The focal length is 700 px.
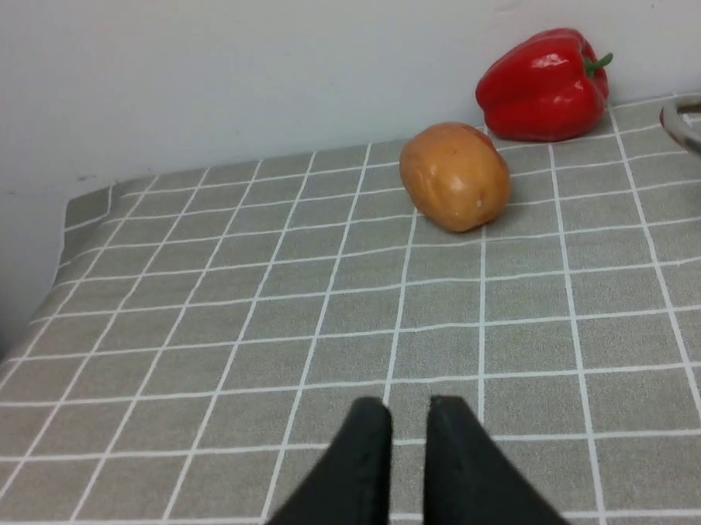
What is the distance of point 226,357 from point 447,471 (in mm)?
315

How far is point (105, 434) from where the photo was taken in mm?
368

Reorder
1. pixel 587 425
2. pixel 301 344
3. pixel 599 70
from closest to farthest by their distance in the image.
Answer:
1. pixel 587 425
2. pixel 301 344
3. pixel 599 70

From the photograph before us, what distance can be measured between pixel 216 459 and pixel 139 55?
35.5cm

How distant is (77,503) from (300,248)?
0.666ft

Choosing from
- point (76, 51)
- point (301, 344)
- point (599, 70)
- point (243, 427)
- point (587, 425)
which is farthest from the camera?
point (76, 51)

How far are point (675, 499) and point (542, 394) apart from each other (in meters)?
0.07

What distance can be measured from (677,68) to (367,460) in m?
0.52

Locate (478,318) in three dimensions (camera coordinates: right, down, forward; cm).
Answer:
(6.8, 3.0, 37.1)

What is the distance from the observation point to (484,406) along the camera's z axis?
1.057ft

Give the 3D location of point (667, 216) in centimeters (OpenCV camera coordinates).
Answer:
(18.6, -2.7, 40.3)

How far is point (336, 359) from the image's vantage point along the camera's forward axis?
1.218 ft

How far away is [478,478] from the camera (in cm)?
8.6

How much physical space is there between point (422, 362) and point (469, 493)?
274 mm

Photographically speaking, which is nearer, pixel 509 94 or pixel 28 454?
pixel 28 454

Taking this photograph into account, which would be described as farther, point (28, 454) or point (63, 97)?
point (63, 97)

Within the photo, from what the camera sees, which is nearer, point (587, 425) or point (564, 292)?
point (587, 425)

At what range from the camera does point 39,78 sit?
584 millimetres

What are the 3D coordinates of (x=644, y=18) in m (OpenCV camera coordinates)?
(0.211, -0.175, 0.497)

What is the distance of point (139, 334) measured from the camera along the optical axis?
0.43m

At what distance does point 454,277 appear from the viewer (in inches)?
15.88

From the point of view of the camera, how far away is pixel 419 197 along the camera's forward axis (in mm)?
433

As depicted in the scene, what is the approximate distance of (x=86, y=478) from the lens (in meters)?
0.34
